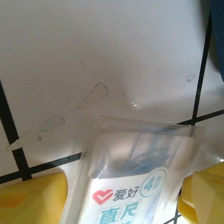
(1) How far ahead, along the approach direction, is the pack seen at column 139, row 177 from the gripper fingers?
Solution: 0.9 cm.
